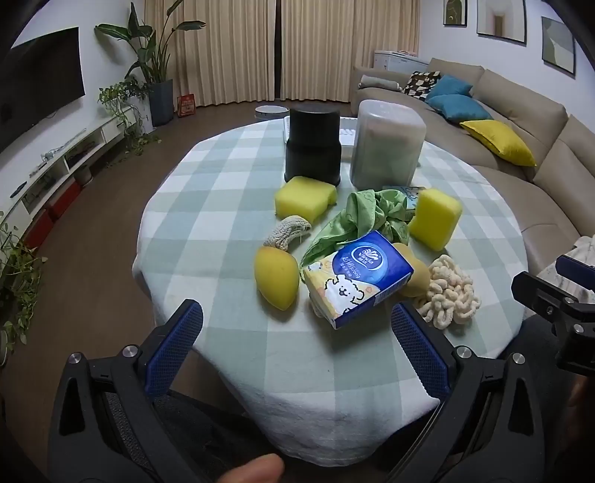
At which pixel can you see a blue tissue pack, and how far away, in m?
(357, 279), 0.161 m

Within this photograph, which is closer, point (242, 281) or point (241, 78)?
point (242, 281)

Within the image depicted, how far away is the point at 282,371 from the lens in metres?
0.156

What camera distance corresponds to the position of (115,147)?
1.702 meters

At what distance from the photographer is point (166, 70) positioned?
5.952 ft

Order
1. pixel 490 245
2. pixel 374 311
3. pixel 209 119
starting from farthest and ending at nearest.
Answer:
1. pixel 209 119
2. pixel 490 245
3. pixel 374 311

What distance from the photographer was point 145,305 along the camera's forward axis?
701mm

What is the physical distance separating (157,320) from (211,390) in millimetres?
508

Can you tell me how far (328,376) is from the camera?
0.501ft

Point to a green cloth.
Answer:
[368,217]

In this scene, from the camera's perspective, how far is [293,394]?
0.143m

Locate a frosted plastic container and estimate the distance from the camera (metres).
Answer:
(387,145), 0.264 metres

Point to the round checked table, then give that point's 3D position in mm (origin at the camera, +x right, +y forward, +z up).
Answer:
(230, 208), at (-87, 296, 38)

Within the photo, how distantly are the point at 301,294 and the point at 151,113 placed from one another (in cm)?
281.8

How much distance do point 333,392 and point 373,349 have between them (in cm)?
5.0

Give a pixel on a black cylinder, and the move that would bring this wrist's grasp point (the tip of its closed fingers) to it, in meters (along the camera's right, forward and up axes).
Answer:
(314, 145), offset (0.025, 0.152, 0.155)

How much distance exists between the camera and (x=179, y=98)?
2.155 meters

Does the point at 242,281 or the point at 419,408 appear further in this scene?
the point at 242,281

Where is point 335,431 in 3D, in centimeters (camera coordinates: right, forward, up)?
(3.0, 12.4, -14.5)

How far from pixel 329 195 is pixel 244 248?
122 millimetres

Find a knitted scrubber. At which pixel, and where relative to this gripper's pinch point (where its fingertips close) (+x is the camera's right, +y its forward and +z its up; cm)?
(288, 232), offset (-0.8, 10.2, 3.9)

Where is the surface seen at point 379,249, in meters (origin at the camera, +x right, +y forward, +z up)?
(0.067, 0.174, -0.009)

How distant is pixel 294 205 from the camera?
0.264 meters
